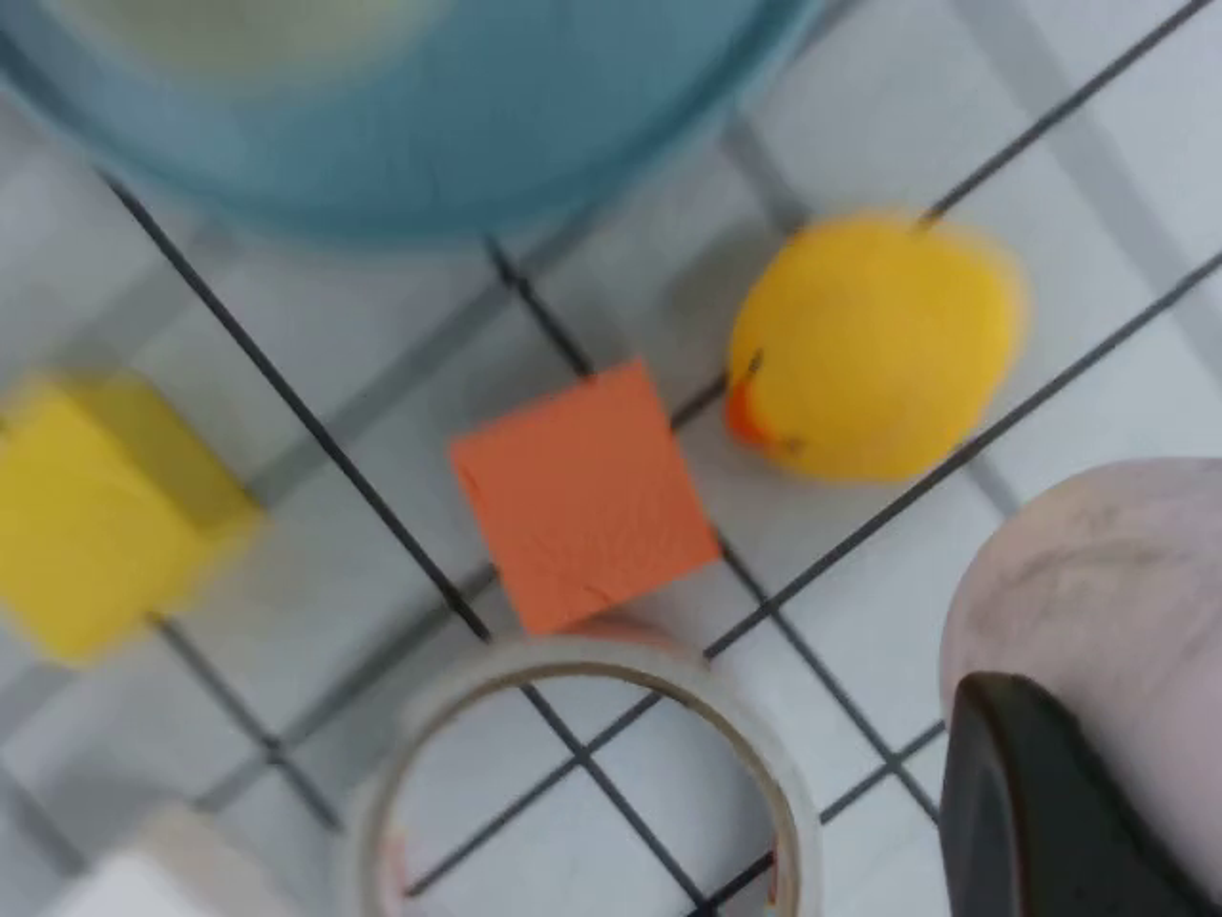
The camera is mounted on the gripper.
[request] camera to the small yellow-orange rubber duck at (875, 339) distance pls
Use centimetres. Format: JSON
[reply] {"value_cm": 20.3}
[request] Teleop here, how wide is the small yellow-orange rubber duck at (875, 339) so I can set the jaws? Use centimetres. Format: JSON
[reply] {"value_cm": 4.8}
